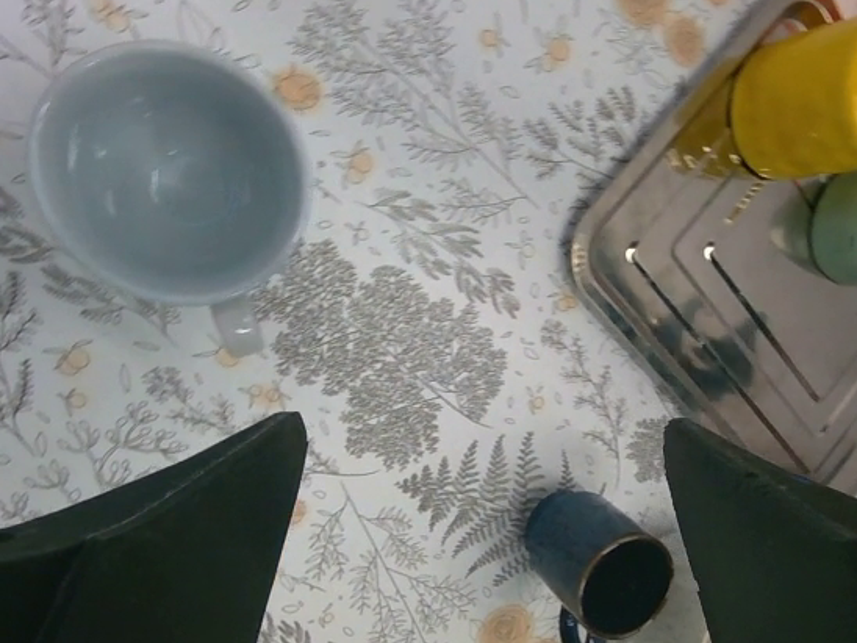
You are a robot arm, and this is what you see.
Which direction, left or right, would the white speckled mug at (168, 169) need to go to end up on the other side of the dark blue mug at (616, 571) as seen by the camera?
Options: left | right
right
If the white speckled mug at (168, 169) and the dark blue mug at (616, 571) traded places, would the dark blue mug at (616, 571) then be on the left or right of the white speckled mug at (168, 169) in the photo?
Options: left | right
left
